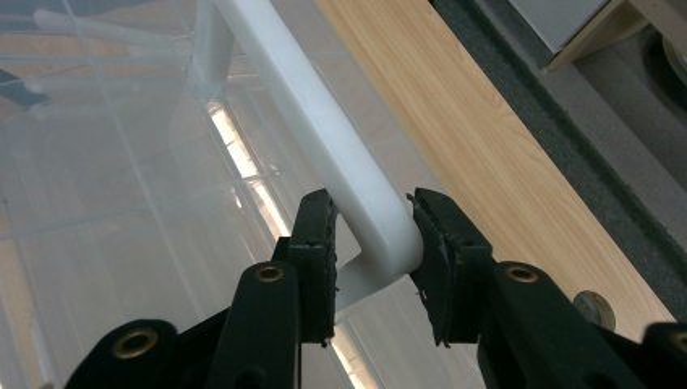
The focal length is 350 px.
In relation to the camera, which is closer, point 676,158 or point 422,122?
point 422,122

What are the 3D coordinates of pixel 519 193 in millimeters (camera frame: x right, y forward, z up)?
(204, 406, 0)

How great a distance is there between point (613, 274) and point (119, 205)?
512 mm

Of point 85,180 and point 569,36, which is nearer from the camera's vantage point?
point 85,180

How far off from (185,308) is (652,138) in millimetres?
1661

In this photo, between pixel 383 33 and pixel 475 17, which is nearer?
pixel 383 33

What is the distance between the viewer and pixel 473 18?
138.9cm

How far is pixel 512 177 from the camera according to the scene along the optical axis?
41.3 centimetres

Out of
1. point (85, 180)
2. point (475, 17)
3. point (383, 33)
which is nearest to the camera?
point (85, 180)

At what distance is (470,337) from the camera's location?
7.8cm

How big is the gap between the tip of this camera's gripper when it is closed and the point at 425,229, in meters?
0.025

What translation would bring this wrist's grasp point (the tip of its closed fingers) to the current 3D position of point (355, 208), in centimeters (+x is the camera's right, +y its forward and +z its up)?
(-0.5, -1.9, 0.3)

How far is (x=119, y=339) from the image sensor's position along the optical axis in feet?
0.186

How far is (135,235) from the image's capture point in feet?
1.016

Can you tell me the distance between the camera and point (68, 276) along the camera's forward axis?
11.44 inches

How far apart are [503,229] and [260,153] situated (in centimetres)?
27.3

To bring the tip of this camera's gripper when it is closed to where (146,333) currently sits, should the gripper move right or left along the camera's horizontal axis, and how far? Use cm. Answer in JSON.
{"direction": "left", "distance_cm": 4.2}

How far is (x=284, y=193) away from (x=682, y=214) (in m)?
1.485

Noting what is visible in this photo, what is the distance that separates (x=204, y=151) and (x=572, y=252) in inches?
16.07

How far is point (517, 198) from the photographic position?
404mm

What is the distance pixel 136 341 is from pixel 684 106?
6.468ft

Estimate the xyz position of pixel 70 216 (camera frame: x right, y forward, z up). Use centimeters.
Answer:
(-23.6, 30.2, -1.9)

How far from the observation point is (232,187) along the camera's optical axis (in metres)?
0.342

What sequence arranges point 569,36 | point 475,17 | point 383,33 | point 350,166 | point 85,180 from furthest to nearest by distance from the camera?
point 475,17 → point 569,36 → point 383,33 → point 85,180 → point 350,166

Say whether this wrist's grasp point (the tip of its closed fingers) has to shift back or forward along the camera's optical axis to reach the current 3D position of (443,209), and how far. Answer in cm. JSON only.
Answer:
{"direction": "back", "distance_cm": 2.0}

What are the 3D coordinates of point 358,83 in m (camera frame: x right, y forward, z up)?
(0.019, 0.426, 0.134)

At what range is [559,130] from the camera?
1.244m
